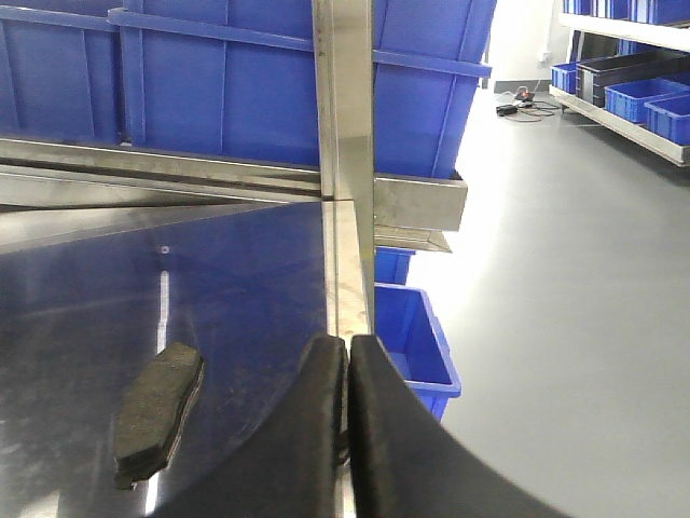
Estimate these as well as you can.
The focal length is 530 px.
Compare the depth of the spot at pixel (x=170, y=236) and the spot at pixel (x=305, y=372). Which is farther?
The spot at pixel (x=170, y=236).
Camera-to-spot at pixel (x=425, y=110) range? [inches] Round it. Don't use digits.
Twenty-eight inches.
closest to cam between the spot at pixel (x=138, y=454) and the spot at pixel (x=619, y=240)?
The spot at pixel (x=138, y=454).
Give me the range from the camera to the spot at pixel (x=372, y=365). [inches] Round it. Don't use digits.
Four inches.
